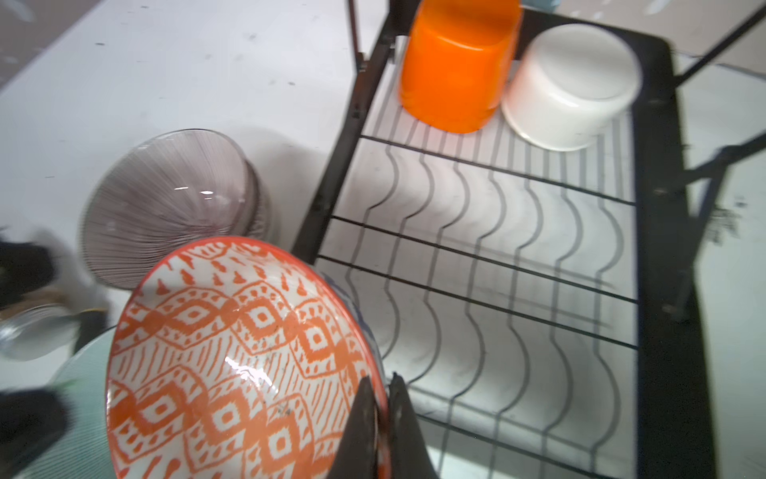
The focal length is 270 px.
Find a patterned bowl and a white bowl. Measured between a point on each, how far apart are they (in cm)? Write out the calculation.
Patterned bowl: pixel (182, 192), depth ≈ 22.6 cm
White bowl: pixel (575, 82), depth ≈ 23.6 cm
Offset across the image ≈ 35.0 cm
Depth offset = 23.6 − 22.6 = 1.0 cm
Distance = √(offset across the image² + depth offset²) = √(35.0² + 1.0²) = 35.0 cm
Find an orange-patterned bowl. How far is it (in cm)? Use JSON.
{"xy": [243, 355], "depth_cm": 13.3}
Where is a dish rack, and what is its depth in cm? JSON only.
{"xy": [509, 255], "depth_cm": 24.4}
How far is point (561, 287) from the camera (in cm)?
23.3
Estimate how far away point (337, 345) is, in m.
0.128
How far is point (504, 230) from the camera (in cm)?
25.3
